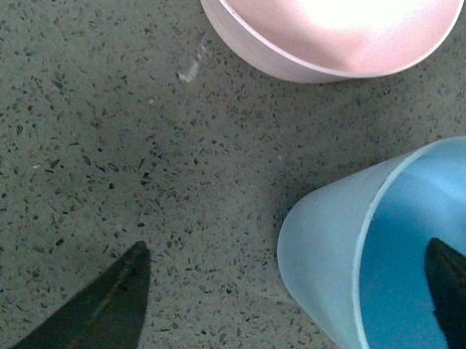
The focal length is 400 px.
Forward distance along the approach axis, fingertips to the pink bowl located at (328, 0) (inches)? Answer in JSON.
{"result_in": 5.2}

Report the horizontal and vertical correction that brings the gripper in line with the pink bowl located at (328, 0). Report lengths in inches. Answer in JSON. Count left and down as positive.
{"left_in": -1.1, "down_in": -1.6}

